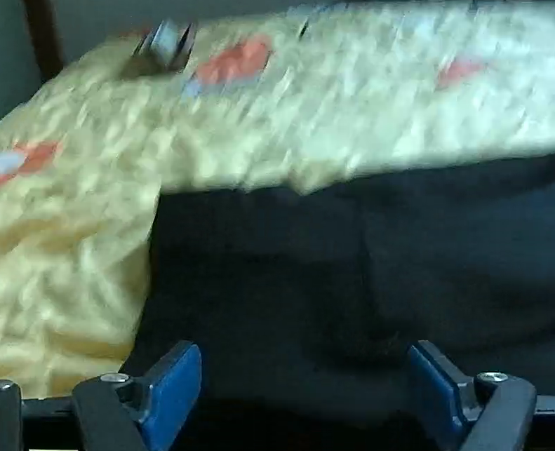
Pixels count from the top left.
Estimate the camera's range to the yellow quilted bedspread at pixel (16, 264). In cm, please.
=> Approximately 27.6 cm.
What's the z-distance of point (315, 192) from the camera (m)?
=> Approximately 0.280 m.
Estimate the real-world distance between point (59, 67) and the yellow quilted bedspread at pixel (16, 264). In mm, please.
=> Approximately 1108 mm.
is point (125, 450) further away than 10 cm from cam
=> Nope.
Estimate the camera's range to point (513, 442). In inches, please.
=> Approximately 2.8 in.
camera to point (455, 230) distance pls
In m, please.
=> Approximately 0.249 m.
